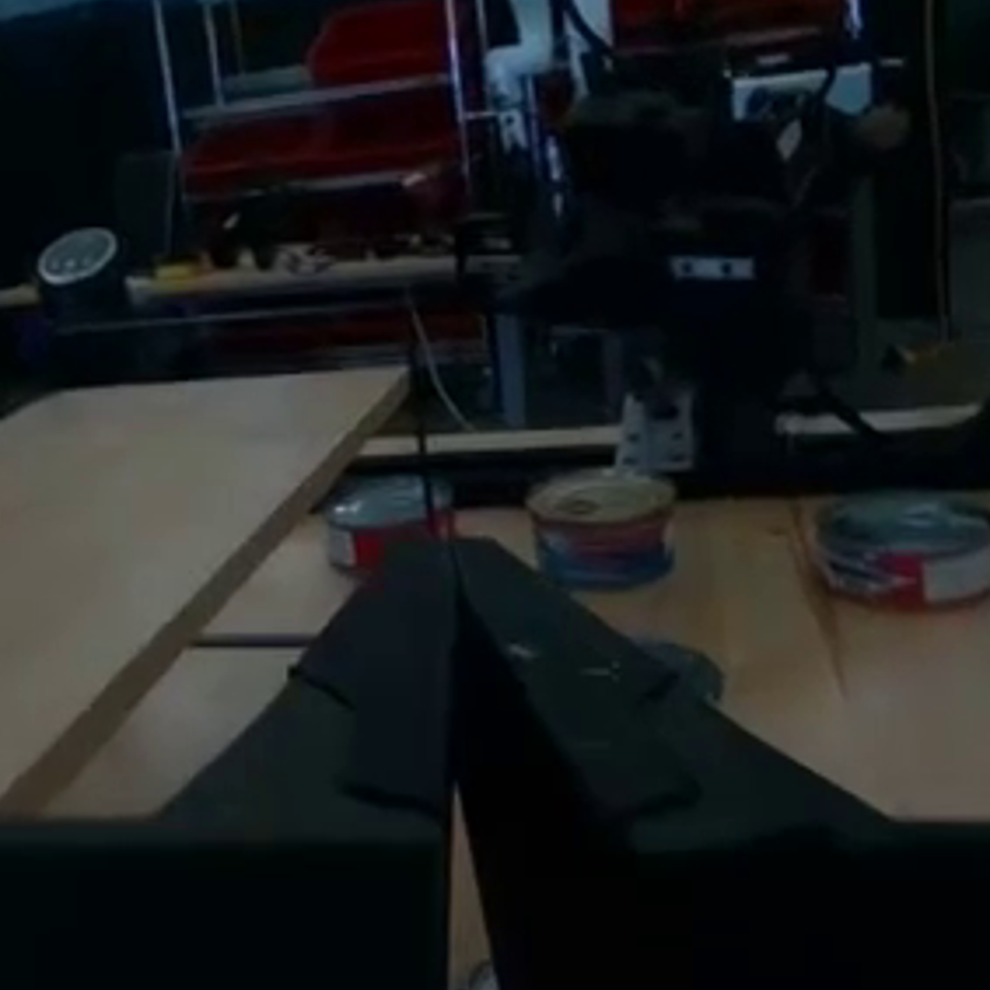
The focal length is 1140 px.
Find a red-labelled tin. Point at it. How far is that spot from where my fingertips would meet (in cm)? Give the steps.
Where the fingertips would meet: at (470, 596), depth ≈ 11.0 cm
Red-labelled tin: at (376, 515), depth ≈ 68.7 cm
Forward = object depth - fingertip depth = 68.7 - 11.0 = 57.7 cm
Right of the fingertips ≈ -0.3 cm
Down from the fingertips ≈ 5.2 cm
Total distance = sqrt(forward^2 + right^2 + down^2) = sqrt(57.7^2 + (-0.3)^2 + 5.2^2) = 57.9 cm
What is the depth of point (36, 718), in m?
0.247
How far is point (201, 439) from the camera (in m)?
0.478
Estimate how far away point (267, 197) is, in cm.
360.6
